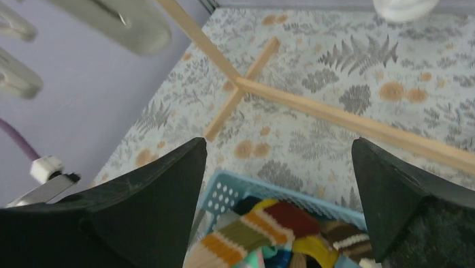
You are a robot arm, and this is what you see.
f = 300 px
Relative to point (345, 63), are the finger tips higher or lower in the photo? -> lower
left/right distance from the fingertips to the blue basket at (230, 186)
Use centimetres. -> 8.0 cm to the left
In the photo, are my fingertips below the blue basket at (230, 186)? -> no
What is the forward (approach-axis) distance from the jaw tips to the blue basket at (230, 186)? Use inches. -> 4.9 in
